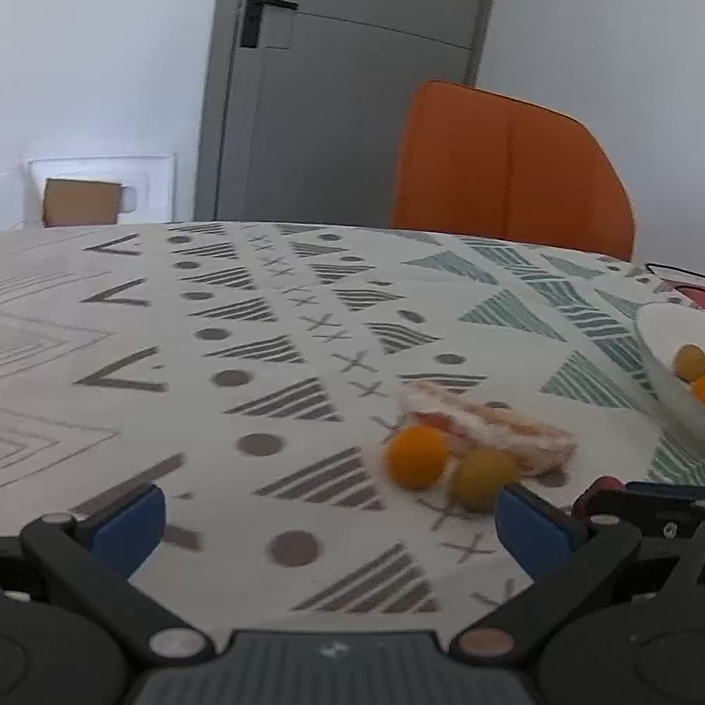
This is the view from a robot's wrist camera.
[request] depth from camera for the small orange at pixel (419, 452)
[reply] Approximately 0.200 m.
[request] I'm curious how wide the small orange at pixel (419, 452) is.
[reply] Close to 0.024 m.
